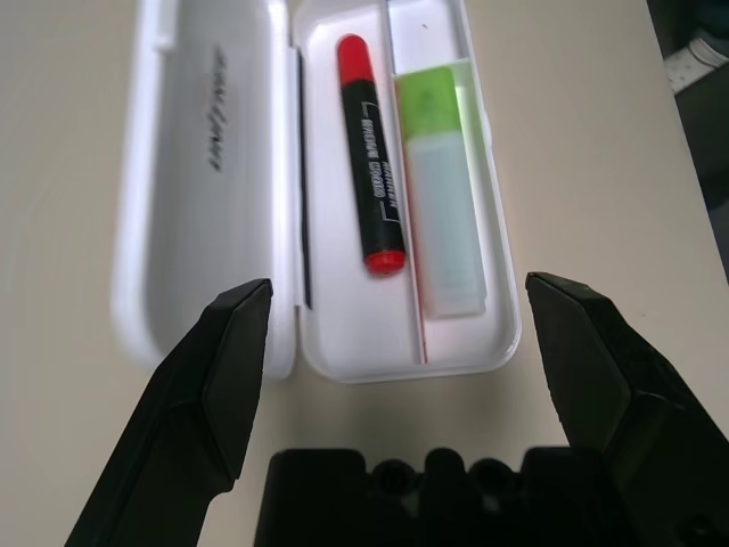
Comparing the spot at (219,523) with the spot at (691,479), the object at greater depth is the spot at (219,523).
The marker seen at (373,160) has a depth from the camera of 19.5 cm.
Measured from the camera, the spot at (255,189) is 18.1 cm away.
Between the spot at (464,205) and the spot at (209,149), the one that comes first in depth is the spot at (209,149).
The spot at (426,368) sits 17.7 cm from the camera.
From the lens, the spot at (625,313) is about 16.9 cm away.
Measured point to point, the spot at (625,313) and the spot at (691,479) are 11.3 cm apart.
